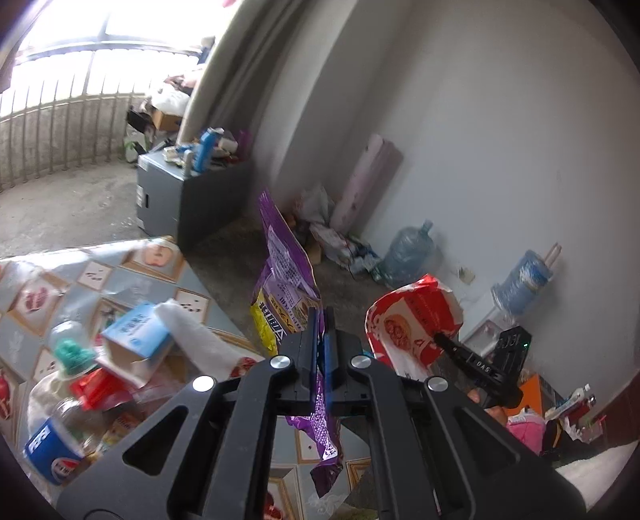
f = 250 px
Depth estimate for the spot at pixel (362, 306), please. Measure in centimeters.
132.2 cm.

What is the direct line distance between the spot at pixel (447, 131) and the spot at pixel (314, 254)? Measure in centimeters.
119.7 cm.

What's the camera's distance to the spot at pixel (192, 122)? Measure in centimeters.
108.3 cm.

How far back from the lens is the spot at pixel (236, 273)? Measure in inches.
45.2 in.

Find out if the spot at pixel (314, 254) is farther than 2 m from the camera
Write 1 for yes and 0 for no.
0

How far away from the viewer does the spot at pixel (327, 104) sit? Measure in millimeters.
1272 mm.

